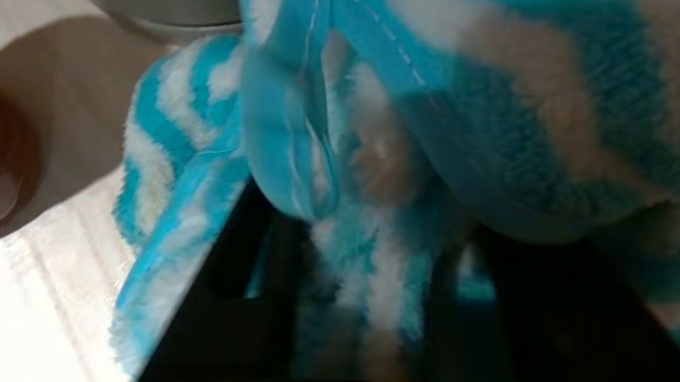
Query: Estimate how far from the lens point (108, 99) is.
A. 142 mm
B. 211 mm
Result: B
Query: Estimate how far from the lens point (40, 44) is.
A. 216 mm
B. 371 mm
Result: A
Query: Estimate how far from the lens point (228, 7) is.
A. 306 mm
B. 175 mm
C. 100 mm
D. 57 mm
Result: B
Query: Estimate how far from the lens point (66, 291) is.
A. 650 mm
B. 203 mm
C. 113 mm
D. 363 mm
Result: B
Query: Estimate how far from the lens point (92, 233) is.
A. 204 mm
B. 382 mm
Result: A
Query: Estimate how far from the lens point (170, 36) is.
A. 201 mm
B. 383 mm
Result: A
